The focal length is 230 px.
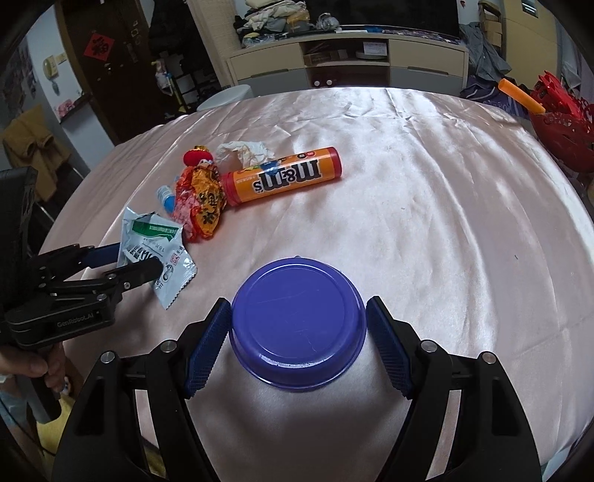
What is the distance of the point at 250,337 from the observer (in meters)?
0.10

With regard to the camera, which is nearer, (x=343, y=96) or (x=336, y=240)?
(x=336, y=240)

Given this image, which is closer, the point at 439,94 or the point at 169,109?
the point at 439,94

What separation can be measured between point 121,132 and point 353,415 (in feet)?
7.42

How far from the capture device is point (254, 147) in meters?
0.19

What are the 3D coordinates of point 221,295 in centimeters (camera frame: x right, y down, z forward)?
(-5.2, 3.5, 14.9)

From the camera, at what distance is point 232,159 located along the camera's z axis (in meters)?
0.19

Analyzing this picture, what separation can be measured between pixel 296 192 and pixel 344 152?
2.89 inches

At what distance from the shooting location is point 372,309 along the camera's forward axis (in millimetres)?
105

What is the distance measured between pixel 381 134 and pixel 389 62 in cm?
122.7

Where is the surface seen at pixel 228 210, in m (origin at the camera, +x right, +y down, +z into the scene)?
(-0.061, -0.030, 0.198)

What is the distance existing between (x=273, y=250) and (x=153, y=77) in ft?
8.00

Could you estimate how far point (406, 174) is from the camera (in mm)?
181

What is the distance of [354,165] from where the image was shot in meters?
0.20

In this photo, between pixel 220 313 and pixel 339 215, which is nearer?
pixel 220 313

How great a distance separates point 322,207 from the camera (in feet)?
0.58

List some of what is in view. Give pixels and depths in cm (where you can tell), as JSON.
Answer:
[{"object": "cabinet", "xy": [349, 58], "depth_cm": 105.2}, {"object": "shiny pink cloth", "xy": [427, 207], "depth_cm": 15.5}, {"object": "purple bowl", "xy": [297, 319], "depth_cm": 10.4}, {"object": "red basket", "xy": [560, 126]}]

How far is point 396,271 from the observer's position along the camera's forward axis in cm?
13.3
